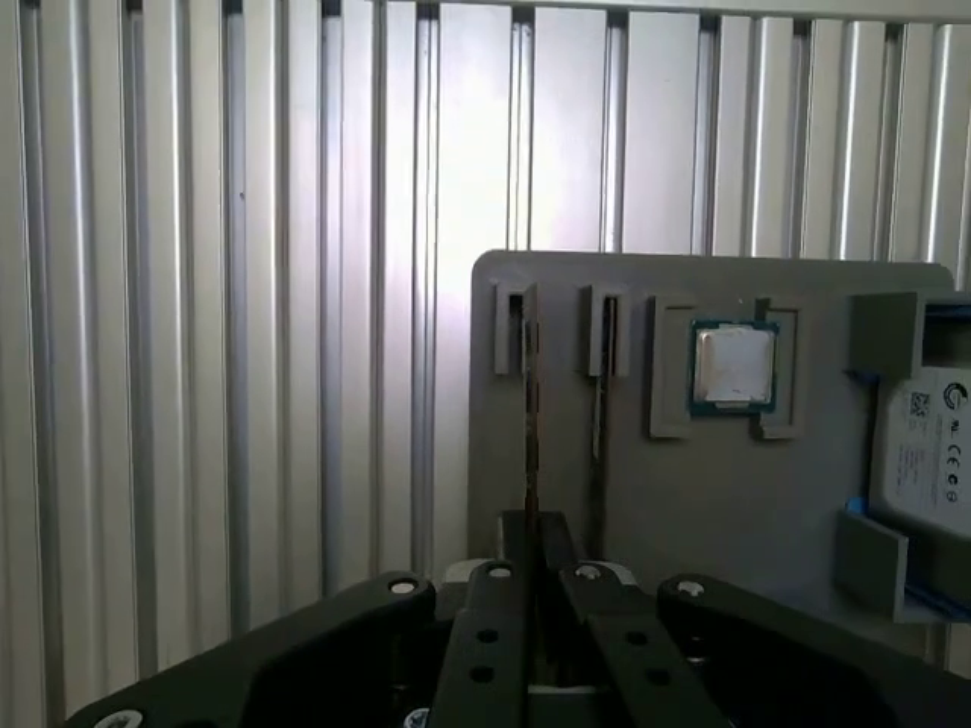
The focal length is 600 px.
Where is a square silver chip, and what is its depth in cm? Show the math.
Position in the image: (733, 352)
Edges: (732, 407), (735, 325)
Size in the image = sqrt((735 - 732)^2 + (407 - 325)^2) = 82 px
Actual size: about 3.3 cm
Distance from the camera = focal length * actual size / size in the image = 600 * 3.3 / 82 = 24.1 cm
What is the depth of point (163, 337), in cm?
24.8
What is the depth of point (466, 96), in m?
0.244
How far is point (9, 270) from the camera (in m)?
0.244
